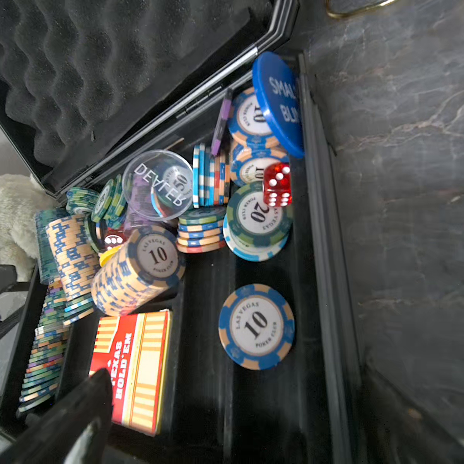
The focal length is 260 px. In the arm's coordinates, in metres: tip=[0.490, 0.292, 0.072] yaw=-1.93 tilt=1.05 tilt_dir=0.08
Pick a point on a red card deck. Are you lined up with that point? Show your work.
Red card deck: pixel (132, 362)
Spot straight below the gripper: (291, 377)
Error right in the image ≈ -0.112 m
Error up in the image ≈ 0.005 m
Image right, in the arm's axes = (cos(yaw), sin(yaw)) = (cos(-1.93), sin(-1.93)) = (-0.352, -0.936)
Image up, in the arm's axes = (-sin(yaw), cos(yaw)) = (0.936, -0.352)
Move = error right · image right + error up · image up = -0.112 · (-0.352, -0.936) + 0.005 · (0.936, -0.352) = (0.044, 0.103) m
Target = tip + move = (0.490, 0.292) + (0.044, 0.103) = (0.534, 0.395) m
Length of the move = √(0.044² + 0.103²) = 0.112 m
Lined up (within 0.02 m)? 0.112 ≥ 0.02, so no
